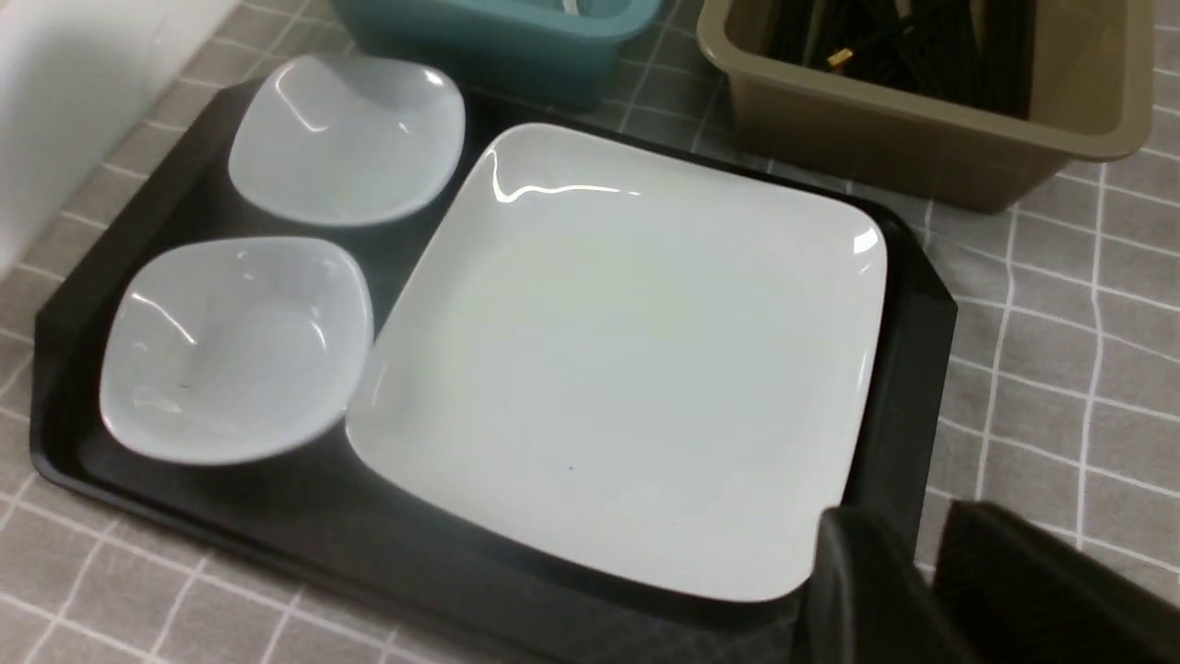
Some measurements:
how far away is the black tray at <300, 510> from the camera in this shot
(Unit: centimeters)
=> 39.5cm
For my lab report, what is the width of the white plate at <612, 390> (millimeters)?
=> 242mm
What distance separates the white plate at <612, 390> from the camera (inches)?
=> 16.8in
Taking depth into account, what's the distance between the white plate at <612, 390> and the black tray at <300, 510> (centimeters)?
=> 16.0cm
